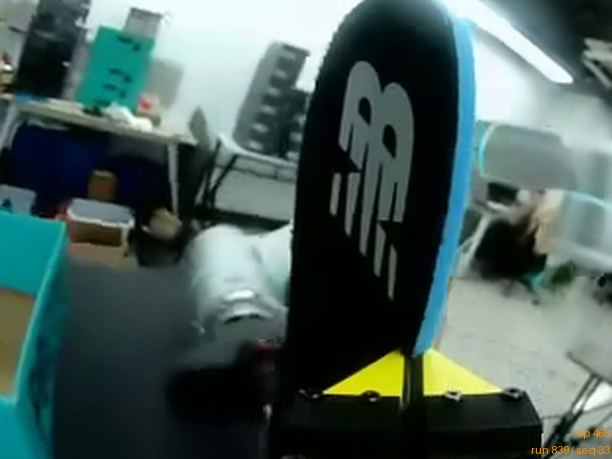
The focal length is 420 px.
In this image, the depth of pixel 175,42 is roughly 2.72m.
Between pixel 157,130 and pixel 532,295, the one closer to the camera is pixel 157,130.
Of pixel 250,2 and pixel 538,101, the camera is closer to pixel 250,2.
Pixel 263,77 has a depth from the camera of 2.72m.
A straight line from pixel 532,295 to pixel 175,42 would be 4.28m long.
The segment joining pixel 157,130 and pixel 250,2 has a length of 1.24m.
